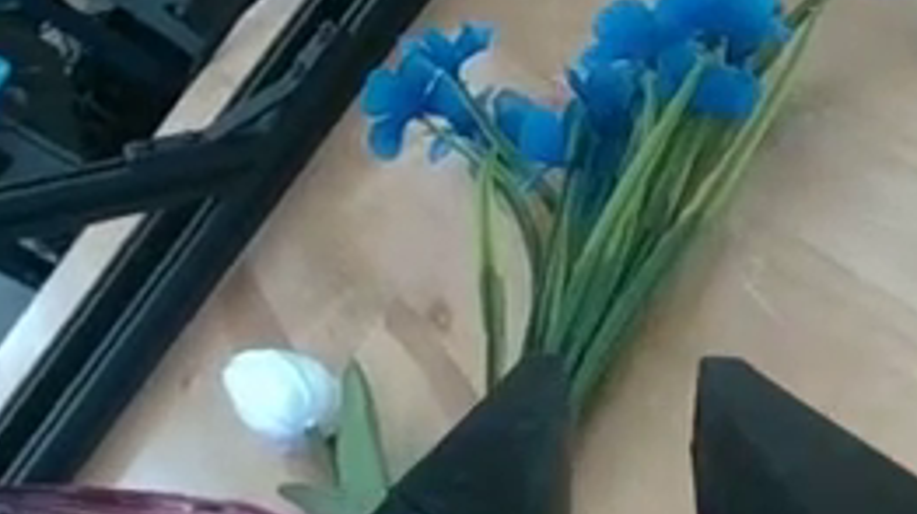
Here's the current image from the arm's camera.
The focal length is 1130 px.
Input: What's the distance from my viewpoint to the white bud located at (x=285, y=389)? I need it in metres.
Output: It's 0.375 metres away.
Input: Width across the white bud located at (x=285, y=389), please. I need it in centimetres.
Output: roughly 3.7 centimetres
